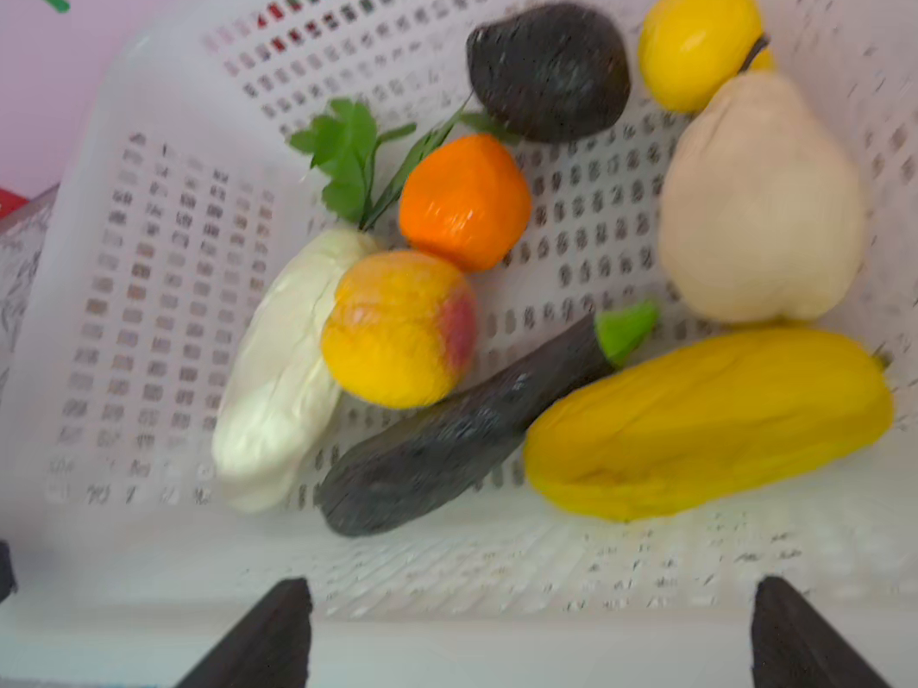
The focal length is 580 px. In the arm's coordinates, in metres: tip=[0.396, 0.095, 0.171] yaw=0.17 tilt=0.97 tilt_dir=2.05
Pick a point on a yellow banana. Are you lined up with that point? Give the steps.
Yellow banana: pixel (707, 422)
Where the gripper would land, going straight down: (681, 587)
Offset right in the picture ≈ 0.022 m
Offset up in the picture ≈ 0.046 m
Picture right, in the arm's axes = (cos(yaw), sin(yaw)) = (cos(0.17), sin(0.17)) = (0.986, 0.169)
Picture up, in the arm's axes = (-sin(yaw), cos(yaw)) = (-0.169, 0.986)
Move = offset right · picture right + offset up · picture up = 0.022 · (0.986, 0.169) + 0.046 · (-0.169, 0.986) = (0.014, 0.049) m
New position = tip + move = (0.396, 0.095) + (0.014, 0.049) = (0.410, 0.144) m
Distance to move = √(0.014² + 0.049²) = 0.051 m
Lined up (within 0.02 m)? 0.051 ≥ 0.02, so no
